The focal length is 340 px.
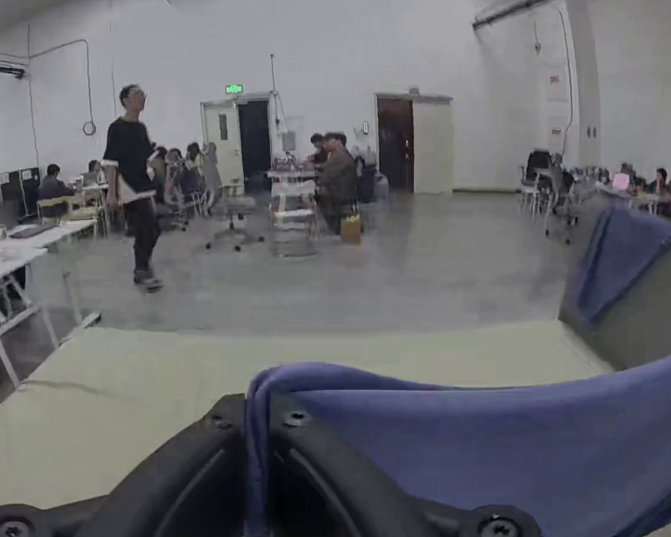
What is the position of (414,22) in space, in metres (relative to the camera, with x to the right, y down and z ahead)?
(1.930, -4.879, 5.630)

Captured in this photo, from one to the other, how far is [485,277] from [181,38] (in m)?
6.757

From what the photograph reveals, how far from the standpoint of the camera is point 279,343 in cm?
111.5

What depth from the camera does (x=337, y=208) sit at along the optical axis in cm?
405.6

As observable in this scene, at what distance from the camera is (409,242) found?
4006mm

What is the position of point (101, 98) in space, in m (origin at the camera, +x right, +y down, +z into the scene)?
(-4.825, -3.707, 5.322)

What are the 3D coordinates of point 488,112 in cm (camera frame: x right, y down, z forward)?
(351.2, -324.0, 649.0)

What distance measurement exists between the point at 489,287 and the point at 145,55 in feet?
23.718

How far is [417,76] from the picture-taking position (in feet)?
19.959

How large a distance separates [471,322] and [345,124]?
5.176 m

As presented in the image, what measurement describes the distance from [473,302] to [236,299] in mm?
1891

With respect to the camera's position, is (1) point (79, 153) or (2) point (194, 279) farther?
(1) point (79, 153)

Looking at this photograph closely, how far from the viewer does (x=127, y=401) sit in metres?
0.763

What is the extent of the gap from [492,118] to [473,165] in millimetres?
1141

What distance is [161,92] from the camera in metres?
5.534

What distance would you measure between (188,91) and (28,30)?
490.9 cm

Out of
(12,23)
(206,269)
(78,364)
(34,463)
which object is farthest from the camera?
(12,23)

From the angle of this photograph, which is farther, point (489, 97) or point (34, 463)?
point (489, 97)

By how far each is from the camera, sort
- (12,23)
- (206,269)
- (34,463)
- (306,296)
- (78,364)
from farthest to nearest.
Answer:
(12,23) > (206,269) > (306,296) > (78,364) > (34,463)

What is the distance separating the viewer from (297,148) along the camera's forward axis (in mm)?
6374

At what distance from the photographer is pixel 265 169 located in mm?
6488

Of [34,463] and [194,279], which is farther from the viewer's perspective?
[194,279]

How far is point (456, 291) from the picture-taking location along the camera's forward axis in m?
2.792
